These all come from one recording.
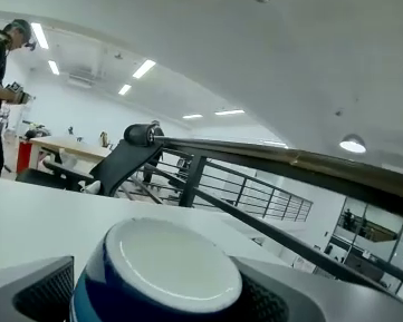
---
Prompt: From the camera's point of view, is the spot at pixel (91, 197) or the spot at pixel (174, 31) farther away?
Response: spot at pixel (174, 31)

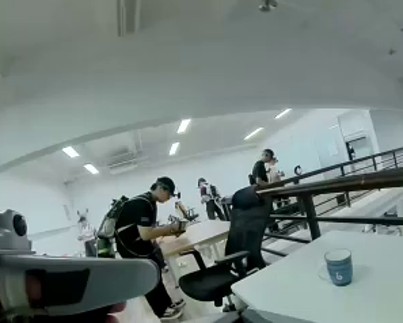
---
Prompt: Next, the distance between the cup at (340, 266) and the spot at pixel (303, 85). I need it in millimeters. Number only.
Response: 3496

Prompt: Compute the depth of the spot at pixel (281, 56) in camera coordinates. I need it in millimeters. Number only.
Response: 3103

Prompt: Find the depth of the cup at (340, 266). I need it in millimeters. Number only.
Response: 412

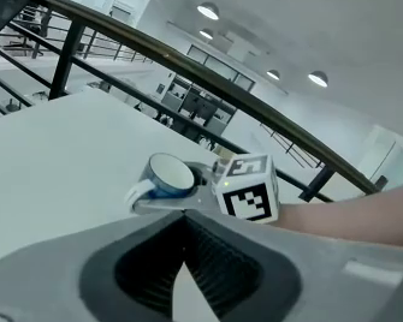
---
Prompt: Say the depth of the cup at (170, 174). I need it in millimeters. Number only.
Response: 265

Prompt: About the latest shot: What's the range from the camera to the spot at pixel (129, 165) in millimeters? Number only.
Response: 370

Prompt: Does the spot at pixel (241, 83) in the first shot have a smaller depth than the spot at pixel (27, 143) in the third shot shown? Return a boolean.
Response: False

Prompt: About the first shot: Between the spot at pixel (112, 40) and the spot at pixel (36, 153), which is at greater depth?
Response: spot at pixel (112, 40)

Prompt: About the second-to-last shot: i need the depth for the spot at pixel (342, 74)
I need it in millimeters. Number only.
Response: 3493

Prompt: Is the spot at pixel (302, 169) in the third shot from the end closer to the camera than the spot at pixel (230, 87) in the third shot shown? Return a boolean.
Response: True

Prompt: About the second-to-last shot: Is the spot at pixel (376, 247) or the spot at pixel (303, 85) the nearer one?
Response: spot at pixel (376, 247)

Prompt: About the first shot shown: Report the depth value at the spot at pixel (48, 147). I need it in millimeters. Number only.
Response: 870

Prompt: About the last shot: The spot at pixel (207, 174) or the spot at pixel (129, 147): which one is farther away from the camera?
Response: spot at pixel (129, 147)

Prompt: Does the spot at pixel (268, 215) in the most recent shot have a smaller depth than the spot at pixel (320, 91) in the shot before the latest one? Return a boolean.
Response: True

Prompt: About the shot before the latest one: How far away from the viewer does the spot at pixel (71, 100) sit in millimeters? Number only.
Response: 2311

